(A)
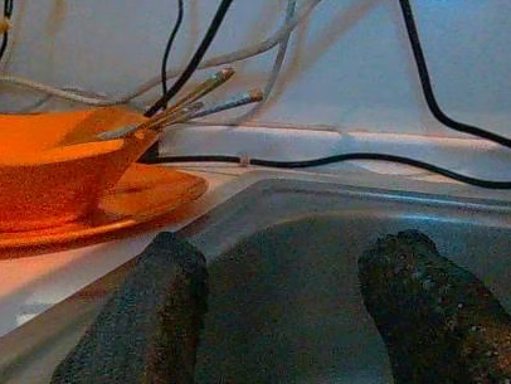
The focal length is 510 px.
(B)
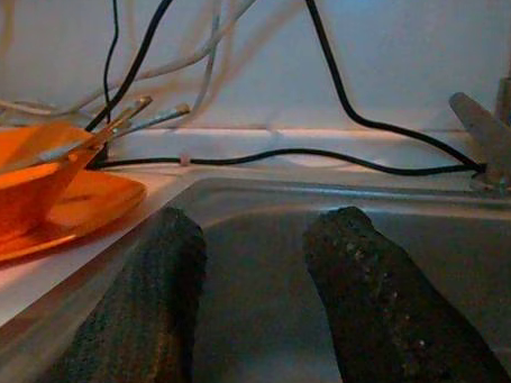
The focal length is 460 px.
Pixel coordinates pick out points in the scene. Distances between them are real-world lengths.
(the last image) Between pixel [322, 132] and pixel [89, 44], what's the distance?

0.261 metres.

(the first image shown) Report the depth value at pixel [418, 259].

0.089 metres.

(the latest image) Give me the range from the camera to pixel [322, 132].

0.435 metres.

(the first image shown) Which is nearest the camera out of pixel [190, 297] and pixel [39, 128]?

Pixel [190, 297].

